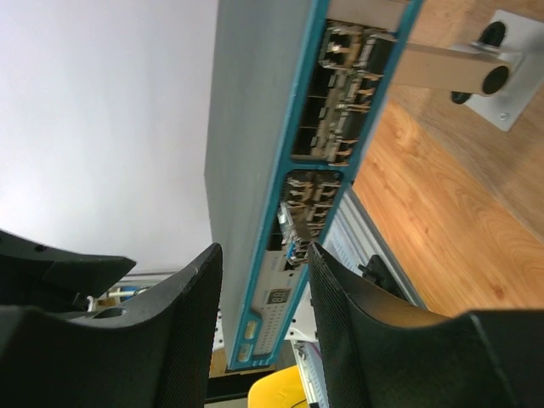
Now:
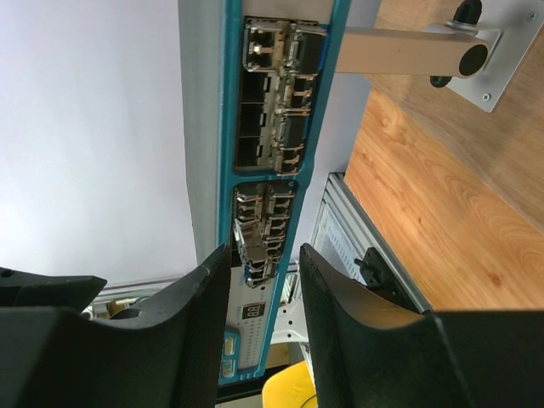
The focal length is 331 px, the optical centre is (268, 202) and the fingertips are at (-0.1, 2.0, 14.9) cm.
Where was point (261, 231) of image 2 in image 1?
[305, 217]
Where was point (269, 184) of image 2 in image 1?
[318, 174]
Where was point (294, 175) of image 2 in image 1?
[343, 167]
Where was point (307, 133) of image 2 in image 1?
[361, 129]
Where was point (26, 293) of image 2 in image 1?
[58, 269]
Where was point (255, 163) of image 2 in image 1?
[308, 153]
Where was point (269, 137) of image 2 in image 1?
[326, 129]
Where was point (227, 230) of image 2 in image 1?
[273, 213]
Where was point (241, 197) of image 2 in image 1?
[295, 182]
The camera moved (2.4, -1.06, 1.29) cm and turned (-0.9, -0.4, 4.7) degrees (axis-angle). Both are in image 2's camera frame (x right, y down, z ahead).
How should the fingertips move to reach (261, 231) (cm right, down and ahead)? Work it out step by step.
In image 1: (305, 217)
Lens distortion: small
Corrected for the turn = (305, 217) rotated by (0.9, 0.4, -4.7) degrees = (308, 209)
Shift in x = 308 − 261 = 47 px
Pixels from centre = 308 − 268 = 40 px
Depth = (focal length × move right − pixels from centre × move ahead) ÷ shift = (331 × 2.4 − 40 × 1.29) ÷ 47 = (794.4 − 51.6) ÷ 47 = 742.8 ÷ 47 = 15.8 cm
Right of the camera = (x − centre x) × depth ÷ focal length = (261 − 268) × 15.8 ÷ 331 = -0.3 cm
Down from the camera = (y − centre y) × depth ÷ focal length = (231 − 202) × 15.8 ÷ 331 = 1.4 cm
From the fingertips = (right, down, depth) − fingertips = (-0.3, 1.4, 15.8) − (-0.1, 2.0, 14.9) = (-0.2, -0.6, 0.9) cm
Between the fingers? maybe
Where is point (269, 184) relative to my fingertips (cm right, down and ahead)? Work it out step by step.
In image 1: (318, 174)
Lens distortion: small
Corrected for the turn = (318, 174) rotated by (0.9, 0.4, -4.7) degrees = (318, 165)
Shift in x = 318 − 269 = 49 px
Pixels from centre = 318 − 268 = 50 px
Depth = (focal length × move right − pixels from centre × move ahead) ÷ shift = (331 × 2.4 − 50 × 1.29) ÷ 49 = (794.4 − 64.5) ÷ 49 = 729.9 ÷ 49 = 14.9 cm
Right of the camera = (x − centre x) × depth ÷ focal length = (269 − 268) × 14.9 ÷ 331 = 0.0 cm
Down from the camera = (y − centre y) × depth ÷ focal length = (184 − 202) × 14.9 ÷ 331 = -0.8 cm
From the fingertips = (right, down, depth) − fingertips = (0.0, -0.8, 14.9) − (-0.1, 2.0, 14.9) = (0.1, -2.8, 0.0) cm
Between the fingers? no
